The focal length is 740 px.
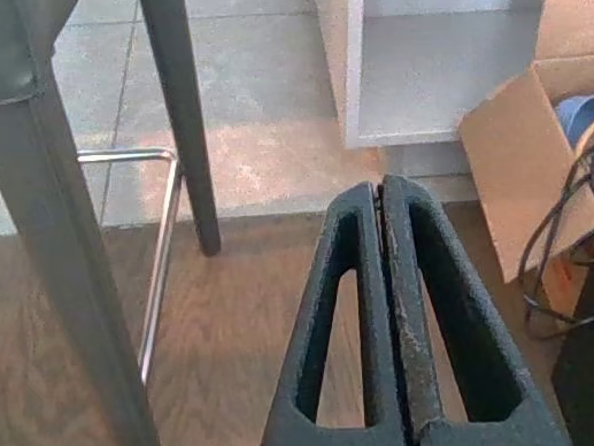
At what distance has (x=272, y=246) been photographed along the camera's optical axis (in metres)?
1.00

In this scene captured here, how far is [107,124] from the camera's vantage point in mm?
1216

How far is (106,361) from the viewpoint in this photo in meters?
0.51

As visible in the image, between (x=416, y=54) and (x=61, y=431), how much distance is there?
2.353ft

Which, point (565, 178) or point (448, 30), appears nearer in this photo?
point (565, 178)

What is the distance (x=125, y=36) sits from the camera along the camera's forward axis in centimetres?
142.0

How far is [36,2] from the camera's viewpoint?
0.35m

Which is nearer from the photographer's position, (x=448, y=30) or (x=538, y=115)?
(x=538, y=115)

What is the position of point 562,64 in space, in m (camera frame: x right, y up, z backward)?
(0.334, 0.198, -0.917)

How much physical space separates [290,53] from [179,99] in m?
0.53

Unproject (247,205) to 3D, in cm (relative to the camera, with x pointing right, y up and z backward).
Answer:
(-7.0, 2.4, -106.2)

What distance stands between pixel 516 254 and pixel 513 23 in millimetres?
542

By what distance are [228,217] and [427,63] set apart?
0.37 m

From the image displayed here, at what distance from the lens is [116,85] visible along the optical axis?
1.29 meters

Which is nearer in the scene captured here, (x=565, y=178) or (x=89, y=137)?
(x=565, y=178)

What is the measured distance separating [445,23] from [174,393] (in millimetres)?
719

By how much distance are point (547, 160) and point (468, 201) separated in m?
0.27

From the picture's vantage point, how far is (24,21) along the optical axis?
34.7 cm

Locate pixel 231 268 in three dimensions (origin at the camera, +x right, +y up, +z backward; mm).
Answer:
(-86, -61, -978)

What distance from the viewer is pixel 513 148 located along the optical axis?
2.792 ft

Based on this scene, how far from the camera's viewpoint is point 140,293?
3.125 feet
